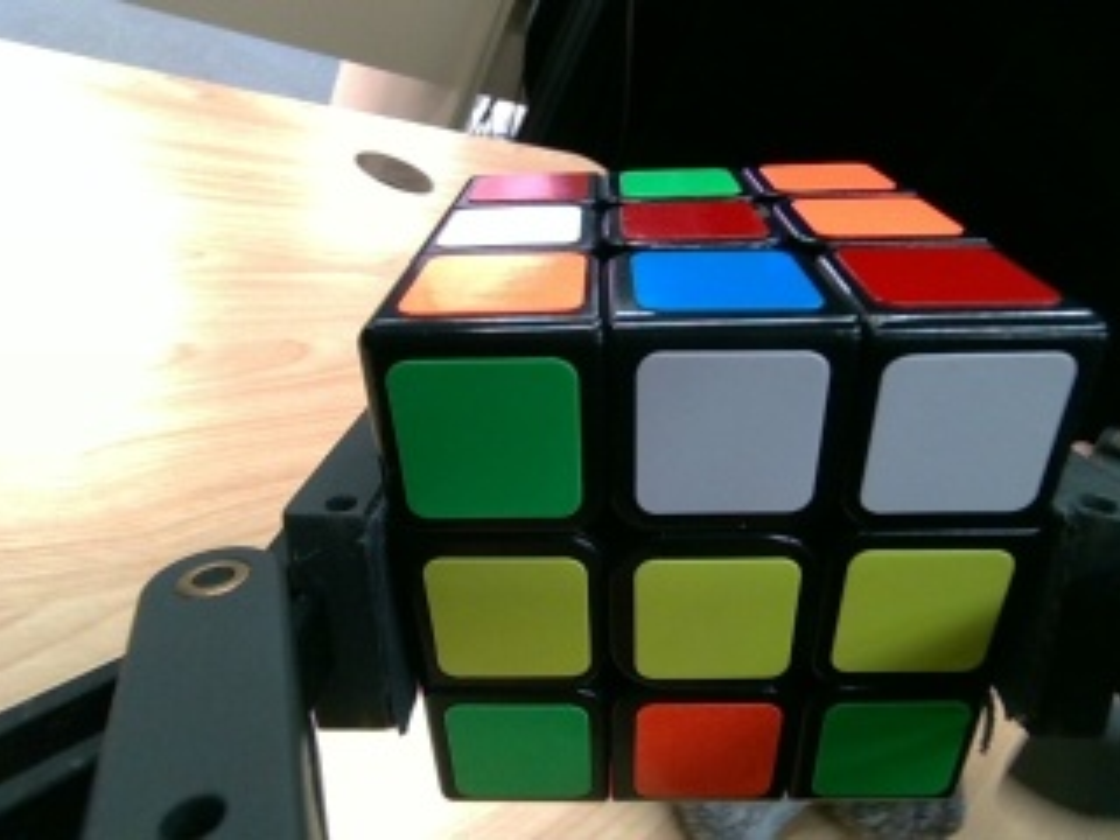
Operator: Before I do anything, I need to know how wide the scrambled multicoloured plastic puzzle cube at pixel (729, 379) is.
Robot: 64 mm
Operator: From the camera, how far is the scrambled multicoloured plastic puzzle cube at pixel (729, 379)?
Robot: 68 mm
